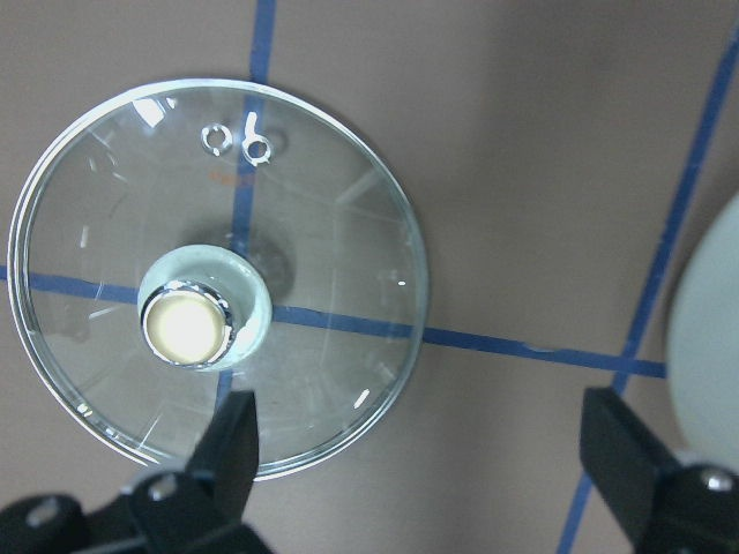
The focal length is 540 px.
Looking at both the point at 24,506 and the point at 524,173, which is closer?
the point at 24,506

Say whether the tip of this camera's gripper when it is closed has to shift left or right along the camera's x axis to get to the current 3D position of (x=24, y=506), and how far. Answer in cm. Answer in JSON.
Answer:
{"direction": "left", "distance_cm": 7.2}

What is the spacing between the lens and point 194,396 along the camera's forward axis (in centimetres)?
32.9

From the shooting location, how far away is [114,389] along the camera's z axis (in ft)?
1.076

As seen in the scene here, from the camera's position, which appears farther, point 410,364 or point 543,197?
point 410,364

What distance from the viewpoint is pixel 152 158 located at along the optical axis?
0.292 m

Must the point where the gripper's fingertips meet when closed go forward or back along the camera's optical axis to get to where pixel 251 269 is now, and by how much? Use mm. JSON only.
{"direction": "forward", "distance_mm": 119}

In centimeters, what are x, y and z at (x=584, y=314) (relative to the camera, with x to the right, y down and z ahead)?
(12.0, 2.3, 31.6)

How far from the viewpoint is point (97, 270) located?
0.308 m

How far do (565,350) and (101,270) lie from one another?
274 mm

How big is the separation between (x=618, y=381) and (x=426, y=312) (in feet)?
0.411

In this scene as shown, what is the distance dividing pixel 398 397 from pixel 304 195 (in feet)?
0.440

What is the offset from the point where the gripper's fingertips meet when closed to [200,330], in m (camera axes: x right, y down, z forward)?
(-0.093, -0.013, 0.087)

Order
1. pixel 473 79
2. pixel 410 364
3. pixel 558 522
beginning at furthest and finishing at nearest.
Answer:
pixel 558 522, pixel 410 364, pixel 473 79

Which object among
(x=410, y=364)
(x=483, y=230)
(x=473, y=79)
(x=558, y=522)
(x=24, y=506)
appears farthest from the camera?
(x=558, y=522)

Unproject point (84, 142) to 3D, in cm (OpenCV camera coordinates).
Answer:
(-15.8, -7.1, 29.0)

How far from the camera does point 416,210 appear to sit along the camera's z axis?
0.985ft

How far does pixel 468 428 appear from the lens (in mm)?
336

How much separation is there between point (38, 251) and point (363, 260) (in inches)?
7.25

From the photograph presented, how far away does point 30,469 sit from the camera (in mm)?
342

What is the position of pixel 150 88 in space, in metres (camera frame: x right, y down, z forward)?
(-0.120, -0.098, 0.282)

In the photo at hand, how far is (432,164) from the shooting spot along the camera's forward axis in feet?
0.963

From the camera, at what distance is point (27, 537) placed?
86 millimetres

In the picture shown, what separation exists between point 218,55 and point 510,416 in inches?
10.42

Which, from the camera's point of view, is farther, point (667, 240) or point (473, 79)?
point (667, 240)

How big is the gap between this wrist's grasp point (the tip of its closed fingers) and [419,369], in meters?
0.167

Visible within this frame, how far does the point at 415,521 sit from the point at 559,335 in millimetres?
154
